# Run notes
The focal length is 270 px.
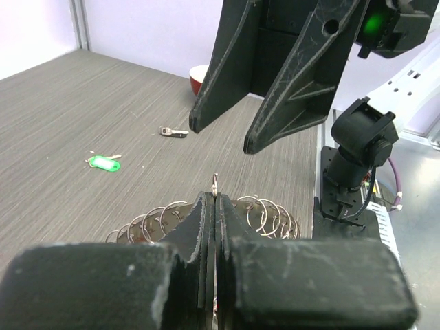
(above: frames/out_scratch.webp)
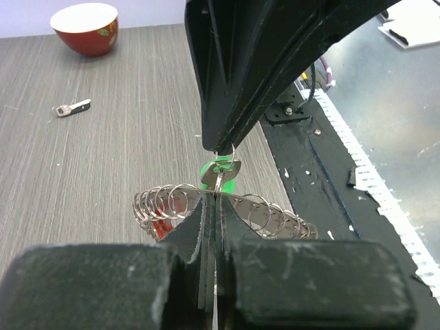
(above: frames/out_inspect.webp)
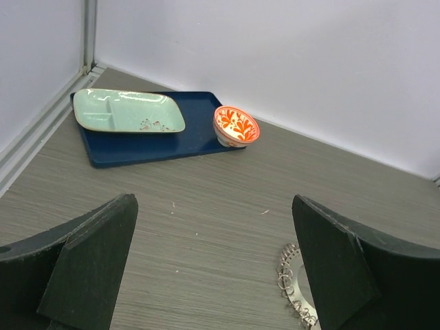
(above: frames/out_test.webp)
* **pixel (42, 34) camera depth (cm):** 46.9
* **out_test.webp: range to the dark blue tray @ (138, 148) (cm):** 52.8
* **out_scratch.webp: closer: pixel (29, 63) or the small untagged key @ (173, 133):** small untagged key @ (173, 133)
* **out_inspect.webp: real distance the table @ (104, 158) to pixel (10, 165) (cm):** 12.6
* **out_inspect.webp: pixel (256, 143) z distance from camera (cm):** 38.3
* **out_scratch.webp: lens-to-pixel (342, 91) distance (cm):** 69.2
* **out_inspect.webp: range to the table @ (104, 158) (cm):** 36.7
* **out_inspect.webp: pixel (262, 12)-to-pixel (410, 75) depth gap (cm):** 38.1
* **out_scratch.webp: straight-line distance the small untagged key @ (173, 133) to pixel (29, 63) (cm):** 45.7
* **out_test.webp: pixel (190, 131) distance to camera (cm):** 62.2
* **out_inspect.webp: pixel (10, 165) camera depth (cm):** 36.0
